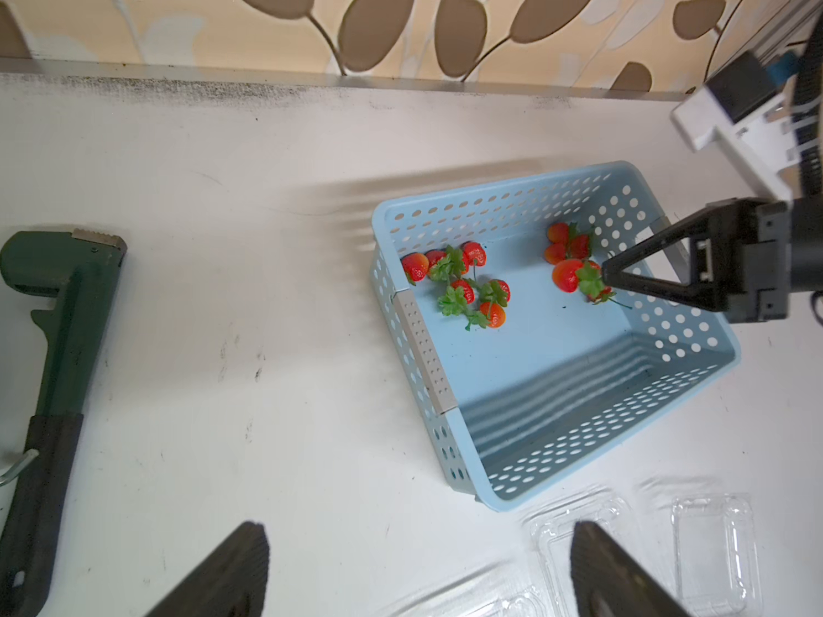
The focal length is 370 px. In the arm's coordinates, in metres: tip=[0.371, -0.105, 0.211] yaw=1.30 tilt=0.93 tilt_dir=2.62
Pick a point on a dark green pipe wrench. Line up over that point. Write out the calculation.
Dark green pipe wrench: pixel (66, 266)
Where the gripper would land: (332, 517)
Error right in the image ≈ -0.192 m
Error up in the image ≈ 0.144 m
Image right, in the arm's axes = (cos(yaw), sin(yaw)) = (cos(1.30), sin(1.30)) = (0.267, 0.964)
Image up, in the arm's axes = (-sin(yaw), cos(yaw)) = (-0.964, 0.267)
Move = error right × image right + error up × image up = -0.192 × (0.267, 0.964) + 0.144 × (-0.964, 0.267) = (-0.190, -0.147) m
New position = tip + move = (0.371, -0.105) + (-0.190, -0.147) = (0.181, -0.252) m
Distance to move = √((-0.190)² + (-0.147)²) = 0.240 m
Already lined up (within 0.02 m)? 0.240 ≥ 0.02, so no
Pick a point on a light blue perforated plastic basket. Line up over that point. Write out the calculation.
Light blue perforated plastic basket: pixel (534, 392)
Where the gripper would land: (332, 517)
Error right in the image ≈ 0.175 m
Error up in the image ≈ 0.097 m
Image right, in the arm's axes = (cos(yaw), sin(yaw)) = (cos(1.30), sin(1.30)) = (0.267, 0.964)
Image up, in the arm's axes = (-sin(yaw), cos(yaw)) = (-0.964, 0.267)
Move = error right × image right + error up × image up = 0.175 × (0.267, 0.964) + 0.097 × (-0.964, 0.267) = (-0.047, 0.195) m
New position = tip + move = (0.371, -0.105) + (-0.047, 0.195) = (0.324, 0.090) m
Distance to move = √((-0.047)² + 0.195²) = 0.201 m
Already lined up (within 0.02 m)? 0.201 ≥ 0.02, so no
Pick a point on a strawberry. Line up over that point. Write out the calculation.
Strawberry: pixel (416, 263)
Where the gripper would land: (332, 517)
Error right in the image ≈ 0.053 m
Error up in the image ≈ 0.193 m
Image right, in the arm's axes = (cos(yaw), sin(yaw)) = (cos(1.30), sin(1.30)) = (0.267, 0.964)
Image up, in the arm's axes = (-sin(yaw), cos(yaw)) = (-0.964, 0.267)
Move = error right × image right + error up × image up = 0.053 × (0.267, 0.964) + 0.193 × (-0.964, 0.267) = (-0.172, 0.103) m
New position = tip + move = (0.371, -0.105) + (-0.172, 0.103) = (0.199, -0.002) m
Distance to move = √((-0.172)² + 0.103²) = 0.200 m
Already lined up (within 0.02 m)? 0.200 ≥ 0.02, so no
